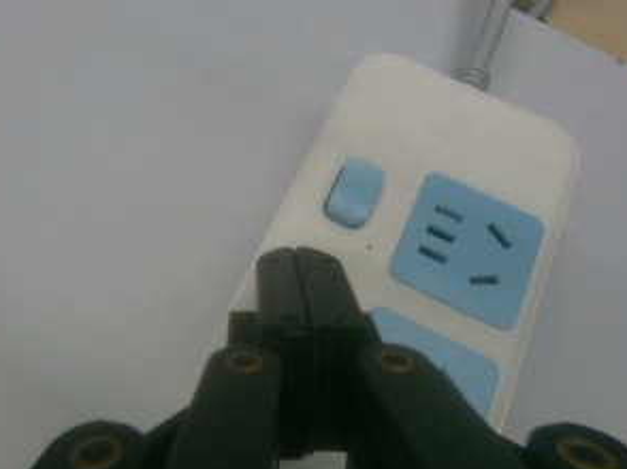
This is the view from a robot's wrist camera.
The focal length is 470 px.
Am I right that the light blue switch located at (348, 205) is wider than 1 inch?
no
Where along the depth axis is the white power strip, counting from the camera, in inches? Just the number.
5.0
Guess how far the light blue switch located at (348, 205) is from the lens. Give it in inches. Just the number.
4.9
